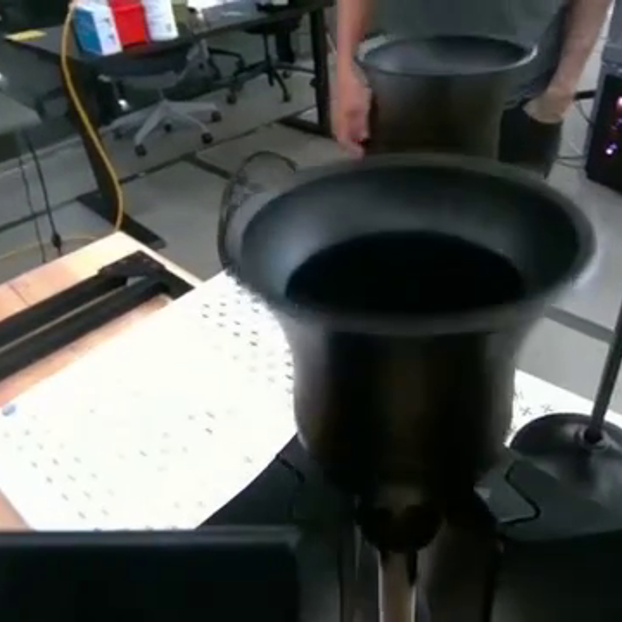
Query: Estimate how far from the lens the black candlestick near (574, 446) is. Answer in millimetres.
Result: 251
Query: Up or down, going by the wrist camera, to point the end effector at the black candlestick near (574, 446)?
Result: down
